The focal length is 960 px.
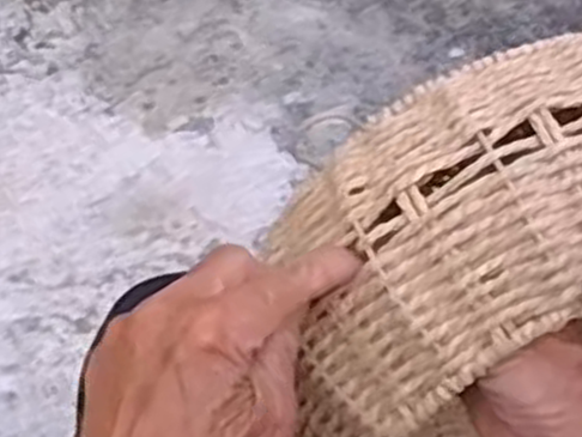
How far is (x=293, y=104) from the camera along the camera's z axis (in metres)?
1.259

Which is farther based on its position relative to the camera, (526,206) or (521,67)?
(521,67)

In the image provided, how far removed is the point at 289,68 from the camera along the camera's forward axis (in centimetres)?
129.7

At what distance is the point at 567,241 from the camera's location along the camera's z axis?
352 mm

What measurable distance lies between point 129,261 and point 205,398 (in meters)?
0.820

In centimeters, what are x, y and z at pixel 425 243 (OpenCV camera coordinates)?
(5.2, 1.0, 36.8)

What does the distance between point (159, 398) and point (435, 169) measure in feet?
0.445

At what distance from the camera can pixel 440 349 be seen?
36.8 cm

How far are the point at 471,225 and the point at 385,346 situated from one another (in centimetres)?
6.1

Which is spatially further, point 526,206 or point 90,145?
point 90,145

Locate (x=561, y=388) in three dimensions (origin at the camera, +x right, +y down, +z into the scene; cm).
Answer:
(10.5, 6.6, 36.9)

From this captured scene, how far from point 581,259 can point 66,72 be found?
3.567ft

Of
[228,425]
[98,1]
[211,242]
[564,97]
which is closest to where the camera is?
[228,425]

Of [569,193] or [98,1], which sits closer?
[569,193]

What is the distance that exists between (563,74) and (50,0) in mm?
1168

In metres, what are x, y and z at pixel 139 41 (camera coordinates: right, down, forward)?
(-0.214, -0.251, 1.361)

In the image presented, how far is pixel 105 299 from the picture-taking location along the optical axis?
1.105 metres

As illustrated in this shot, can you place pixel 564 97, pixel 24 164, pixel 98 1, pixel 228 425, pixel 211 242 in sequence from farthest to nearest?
pixel 98 1 > pixel 24 164 > pixel 211 242 > pixel 564 97 > pixel 228 425

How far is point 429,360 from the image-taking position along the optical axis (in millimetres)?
370

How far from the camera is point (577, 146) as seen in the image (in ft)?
1.177

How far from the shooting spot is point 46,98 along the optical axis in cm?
130.4

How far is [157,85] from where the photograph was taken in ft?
4.285

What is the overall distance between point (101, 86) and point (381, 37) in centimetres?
39.1
